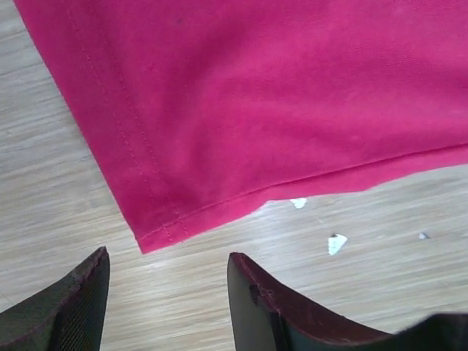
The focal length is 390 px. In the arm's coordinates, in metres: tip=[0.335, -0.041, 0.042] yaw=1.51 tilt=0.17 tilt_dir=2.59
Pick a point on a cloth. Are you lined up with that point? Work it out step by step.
Cloth: at (231, 89)
Where the gripper would land: (167, 214)
Offset right in the image ≈ 0.023 m
Offset up in the image ≈ 0.055 m
Image right, in the arm's axes = (cos(yaw), sin(yaw)) = (cos(1.51), sin(1.51)) = (0.061, 0.998)
Image up, in the arm's axes = (-sin(yaw), cos(yaw)) = (-0.998, 0.061)
Move = offset right × image right + offset up × image up = 0.023 × (0.061, 0.998) + 0.055 × (-0.998, 0.061) = (-0.053, 0.026) m
New position = tip + move = (0.335, -0.041) + (-0.053, 0.026) = (0.282, -0.015) m
Distance to move = √((-0.053)² + 0.026²) = 0.059 m
Lined up (within 0.02 m)? 0.059 ≥ 0.02, so no
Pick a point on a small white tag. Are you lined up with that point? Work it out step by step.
Small white tag: at (335, 241)
Where the gripper would land: (167, 214)
Offset right in the image ≈ 0.086 m
Offset up in the image ≈ -0.031 m
Image right, in the arm's axes = (cos(yaw), sin(yaw)) = (cos(1.51), sin(1.51)) = (0.061, 0.998)
Image up, in the arm's axes = (-sin(yaw), cos(yaw)) = (-0.998, 0.061)
Move = offset right × image right + offset up × image up = 0.086 × (0.061, 0.998) + (-0.031) × (-0.998, 0.061) = (0.036, 0.084) m
New position = tip + move = (0.335, -0.041) + (0.036, 0.084) = (0.371, 0.043) m
Distance to move = √(0.036² + 0.084²) = 0.091 m
Lined up (within 0.02 m)? 0.091 ≥ 0.02, so no
